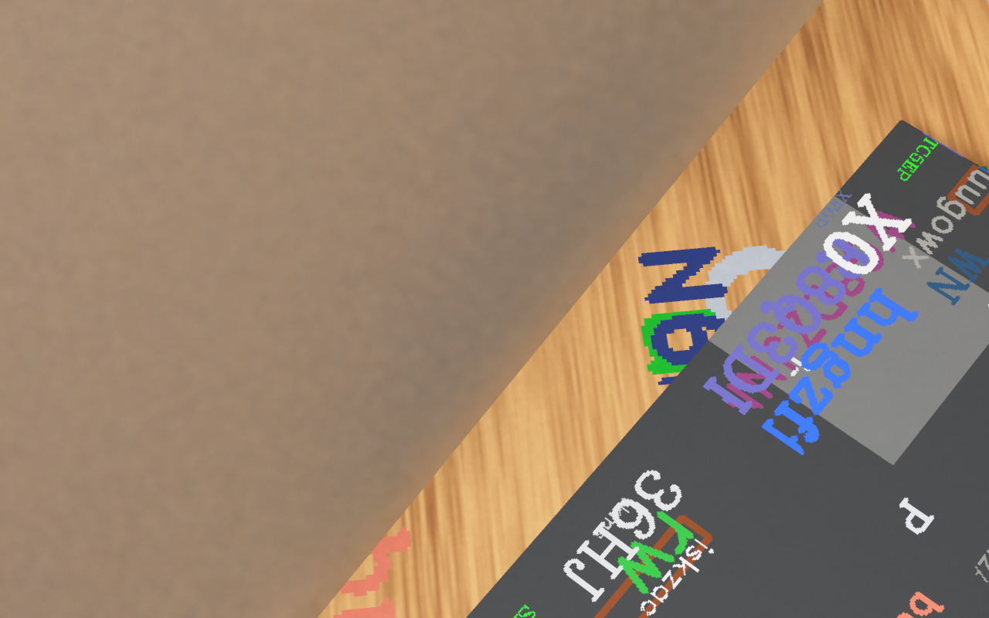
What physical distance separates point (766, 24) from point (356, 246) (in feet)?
0.469

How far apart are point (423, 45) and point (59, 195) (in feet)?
0.220

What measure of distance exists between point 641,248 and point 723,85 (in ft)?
0.119

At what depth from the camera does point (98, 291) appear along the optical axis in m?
0.200

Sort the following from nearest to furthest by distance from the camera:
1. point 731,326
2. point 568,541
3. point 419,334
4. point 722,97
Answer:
point 419,334
point 568,541
point 731,326
point 722,97

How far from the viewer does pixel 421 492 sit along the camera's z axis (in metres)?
0.336

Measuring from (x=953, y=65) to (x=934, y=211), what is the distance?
0.171 ft

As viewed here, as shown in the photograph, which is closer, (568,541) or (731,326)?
(568,541)

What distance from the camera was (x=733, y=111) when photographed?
37.8 cm

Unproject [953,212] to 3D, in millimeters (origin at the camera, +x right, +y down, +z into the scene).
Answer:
(86, -18, 344)

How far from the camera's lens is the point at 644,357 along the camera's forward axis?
349mm

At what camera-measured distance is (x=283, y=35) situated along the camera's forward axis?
20.5 centimetres

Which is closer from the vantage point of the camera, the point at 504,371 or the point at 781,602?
the point at 781,602

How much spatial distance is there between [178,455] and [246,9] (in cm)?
6.9

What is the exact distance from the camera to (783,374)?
328 millimetres

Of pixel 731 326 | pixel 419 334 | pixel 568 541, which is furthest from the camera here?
pixel 731 326

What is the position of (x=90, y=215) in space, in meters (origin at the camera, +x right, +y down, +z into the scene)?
(-0.042, -0.010, 0.191)

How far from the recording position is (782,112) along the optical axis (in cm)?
37.8

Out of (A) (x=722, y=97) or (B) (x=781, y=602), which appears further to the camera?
(A) (x=722, y=97)

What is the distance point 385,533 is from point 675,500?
0.177ft

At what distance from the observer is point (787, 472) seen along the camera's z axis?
0.318 metres

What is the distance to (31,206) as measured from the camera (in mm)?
181

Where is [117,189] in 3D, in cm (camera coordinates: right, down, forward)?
(-4.0, -1.3, 19.2)
